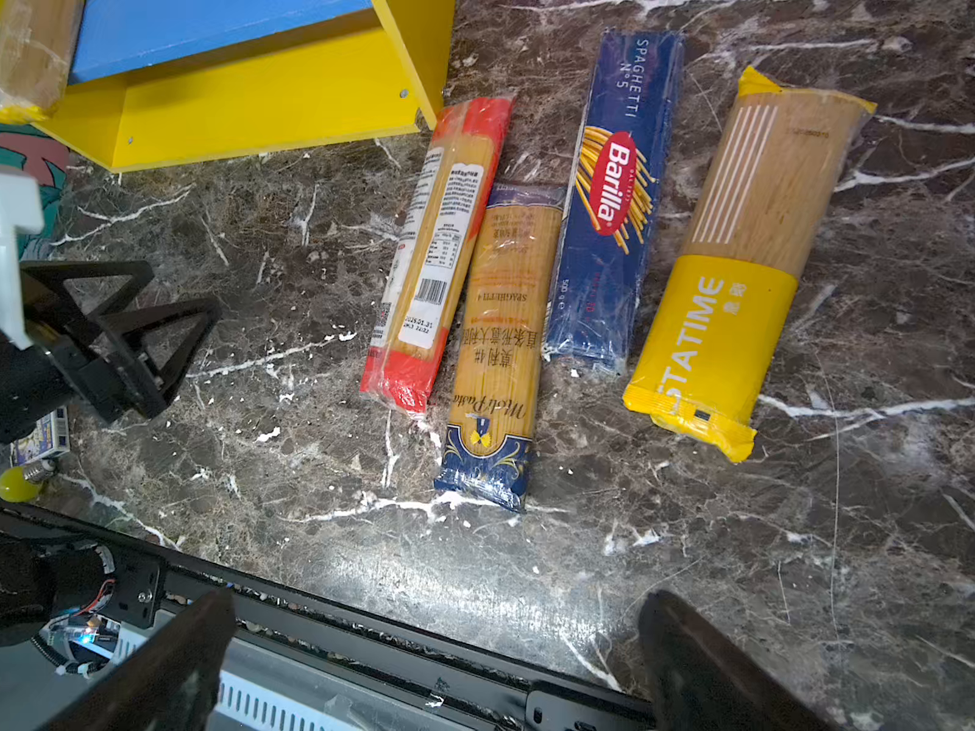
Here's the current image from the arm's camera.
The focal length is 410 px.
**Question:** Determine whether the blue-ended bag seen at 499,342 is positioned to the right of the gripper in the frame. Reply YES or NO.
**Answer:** YES

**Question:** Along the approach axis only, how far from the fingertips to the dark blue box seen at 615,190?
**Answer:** 28.9 centimeters forward.

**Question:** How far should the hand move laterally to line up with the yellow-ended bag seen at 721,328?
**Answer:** From here, 21.3 centimeters to the right.

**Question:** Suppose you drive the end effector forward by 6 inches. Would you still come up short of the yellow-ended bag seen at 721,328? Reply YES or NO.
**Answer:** YES

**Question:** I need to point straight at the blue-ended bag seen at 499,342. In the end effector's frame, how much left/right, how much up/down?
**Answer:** Go 5.9 centimeters to the right and 4.4 centimeters down.

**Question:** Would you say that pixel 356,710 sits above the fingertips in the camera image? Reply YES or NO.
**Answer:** NO.

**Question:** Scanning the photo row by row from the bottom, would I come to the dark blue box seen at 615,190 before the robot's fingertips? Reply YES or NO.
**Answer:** NO.

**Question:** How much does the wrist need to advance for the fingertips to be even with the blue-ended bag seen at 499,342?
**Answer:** Around 26.2 centimeters forward.

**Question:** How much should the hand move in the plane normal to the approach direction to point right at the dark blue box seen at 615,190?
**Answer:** The alignment correction needed for the dark blue box seen at 615,190 in the gripper's own frame is 14.7 centimeters to the right and 6.6 centimeters up.

